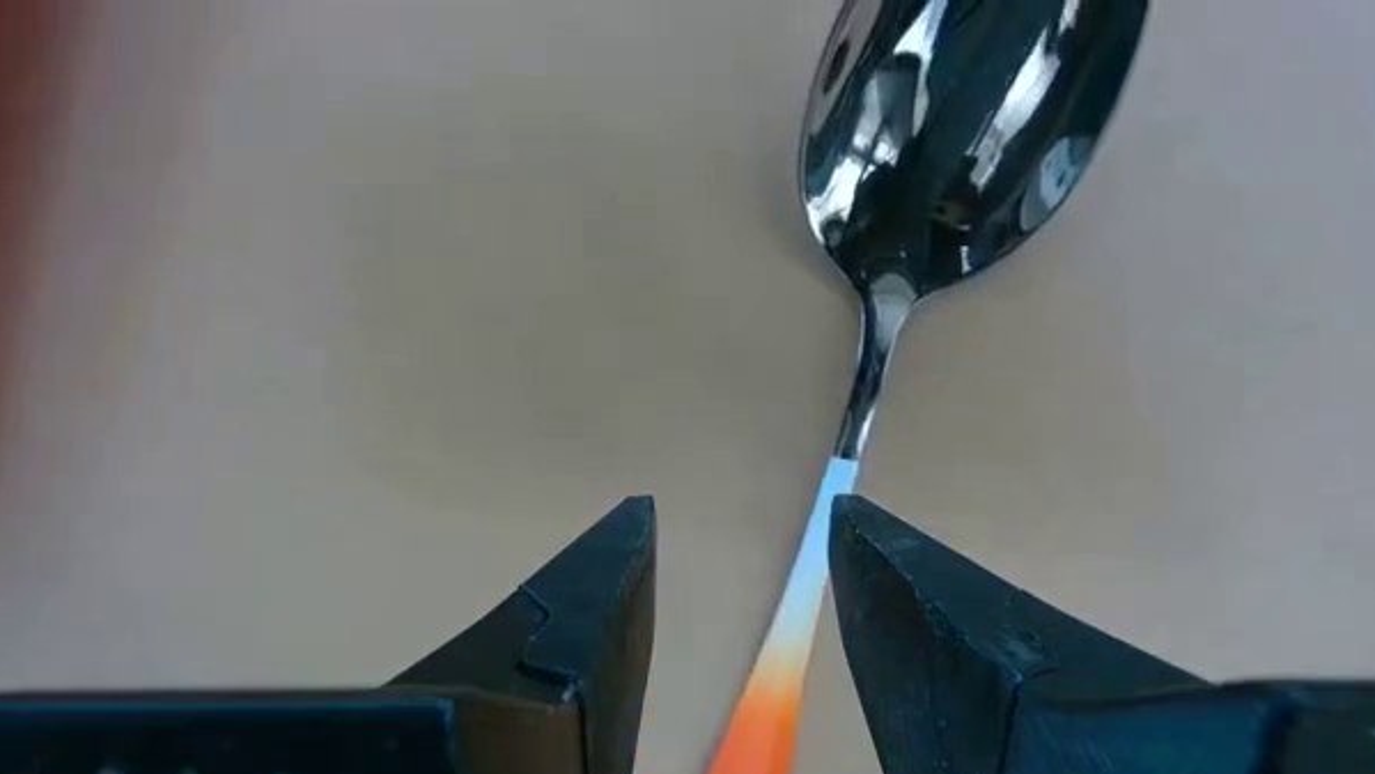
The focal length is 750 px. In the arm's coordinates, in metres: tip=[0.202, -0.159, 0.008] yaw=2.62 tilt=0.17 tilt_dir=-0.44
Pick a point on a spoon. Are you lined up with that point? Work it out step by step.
Spoon: at (946, 159)
Where the gripper would land: (772, 512)
Gap right in the picture ≈ 0.019 m
Gap up in the picture ≈ 0.053 m
Picture right, in the arm's axes = (cos(yaw), sin(yaw)) = (cos(2.62), sin(2.62)) = (-0.867, 0.498)
Picture up, in the arm's axes = (-sin(yaw), cos(yaw)) = (-0.498, -0.867)
Move = gap right * picture right + gap up * picture up = 0.019 * (-0.867, 0.498) + 0.053 * (-0.498, -0.867) = (-0.043, -0.036) m
Target = tip + move = (0.202, -0.159) + (-0.043, -0.036) = (0.159, -0.195) m
Length of the move = sqrt((-0.043)^2 + (-0.036)^2) = 0.056 m
Lined up (within 0.02 m)? 0.056 >= 0.02, so no
